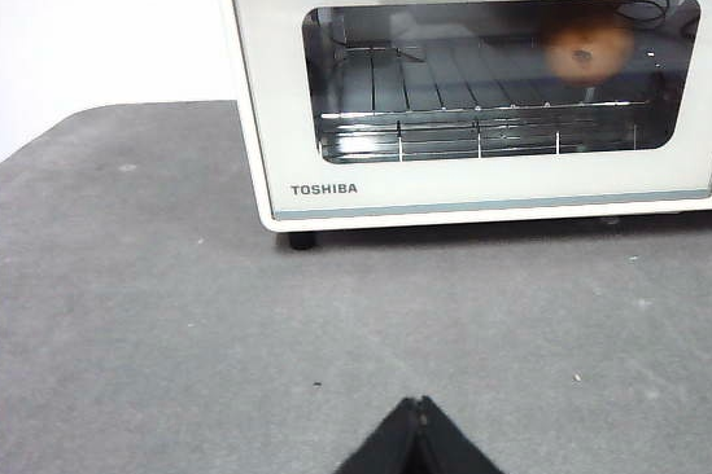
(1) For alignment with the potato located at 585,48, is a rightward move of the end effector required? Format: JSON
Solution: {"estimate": true}
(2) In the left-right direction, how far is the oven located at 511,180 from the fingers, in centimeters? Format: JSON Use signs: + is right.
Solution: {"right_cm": 6.0}
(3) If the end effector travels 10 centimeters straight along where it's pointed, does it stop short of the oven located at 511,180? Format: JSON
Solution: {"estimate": true}
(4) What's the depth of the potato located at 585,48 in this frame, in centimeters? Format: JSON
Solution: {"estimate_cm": 33.5}
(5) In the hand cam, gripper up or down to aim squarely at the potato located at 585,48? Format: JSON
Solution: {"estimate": "up"}
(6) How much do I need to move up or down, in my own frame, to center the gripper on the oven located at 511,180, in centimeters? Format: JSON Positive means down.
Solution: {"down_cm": -0.9}
